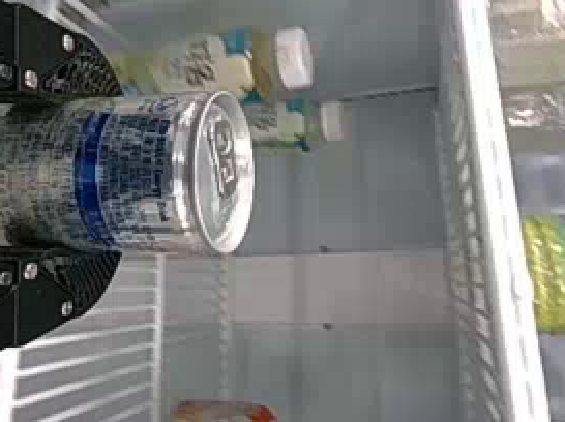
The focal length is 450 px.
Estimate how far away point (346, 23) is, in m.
0.405
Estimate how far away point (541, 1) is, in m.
0.245
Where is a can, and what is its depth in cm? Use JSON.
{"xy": [94, 174], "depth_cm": 13.2}
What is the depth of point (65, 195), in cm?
13.5
